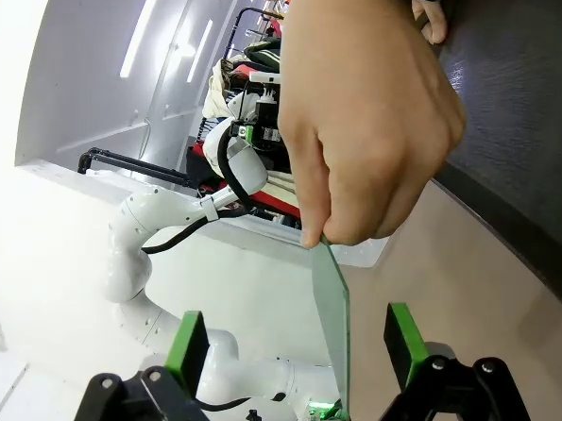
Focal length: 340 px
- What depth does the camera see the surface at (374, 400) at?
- 44.3 cm
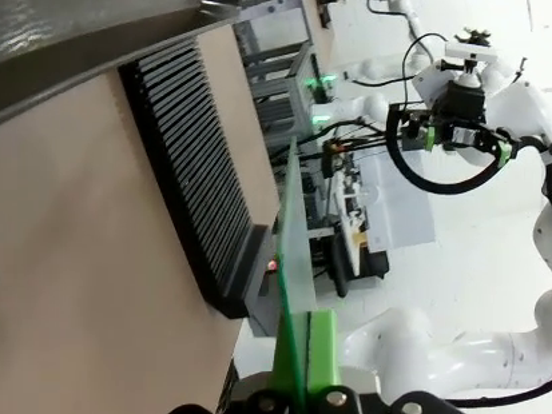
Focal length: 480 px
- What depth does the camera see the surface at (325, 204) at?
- 259.3 cm
